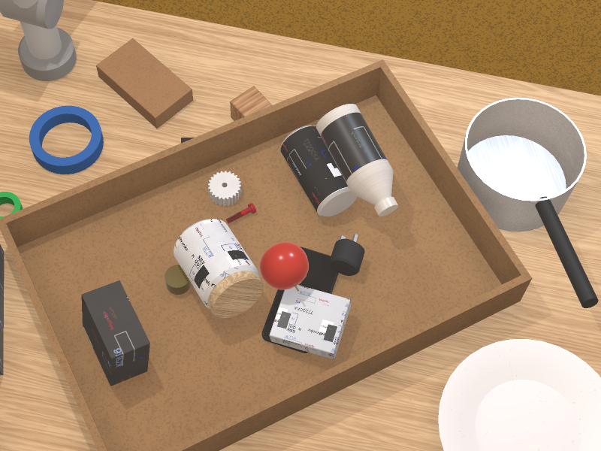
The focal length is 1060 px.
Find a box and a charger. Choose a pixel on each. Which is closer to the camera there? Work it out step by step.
Box: pixel (145, 83), depth ≈ 158.8 cm
Charger: pixel (347, 256), depth ≈ 144.3 cm
Compare the depths: 144.3 < 158.8
Closer: charger
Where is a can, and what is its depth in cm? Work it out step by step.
Pixel: (316, 171)
Opposite edges: (293, 130), (340, 212)
Apparent span = √((340 - 293)² + (212 - 130)²) = 95 px
Actual span ≈ 13.4 cm
Depth = focal length · actual span / apparent span = 1060 · 13.4 / 95 = 149.5 cm
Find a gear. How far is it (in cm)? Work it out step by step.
Pixel: (224, 188)
Opposite edges: (224, 172), (224, 206)
Apparent span = 206 - 172 = 34 px
Actual span ≈ 4.9 cm
Depth = focal length · actual span / apparent span = 1060 · 4.9 / 34 = 152.8 cm
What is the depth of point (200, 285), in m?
1.377
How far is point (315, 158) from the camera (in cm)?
149.1
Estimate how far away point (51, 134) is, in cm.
157.7
